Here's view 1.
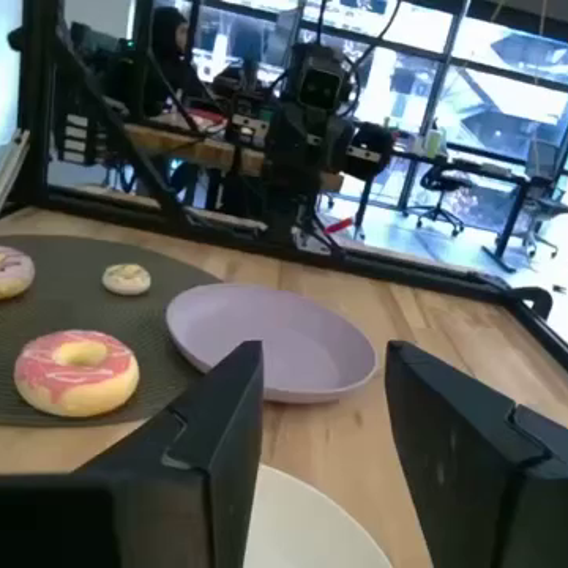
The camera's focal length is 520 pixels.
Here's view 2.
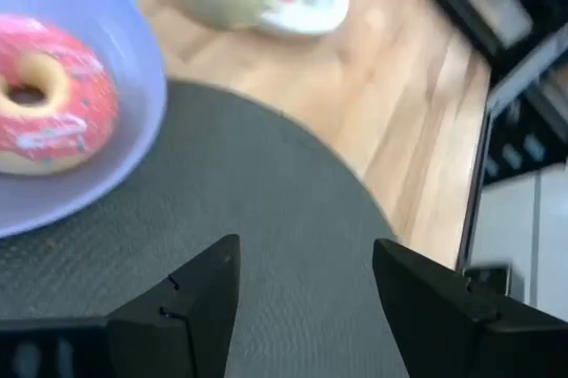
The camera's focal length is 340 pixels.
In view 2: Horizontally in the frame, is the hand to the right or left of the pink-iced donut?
Right
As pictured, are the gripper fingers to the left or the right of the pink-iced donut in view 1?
Right
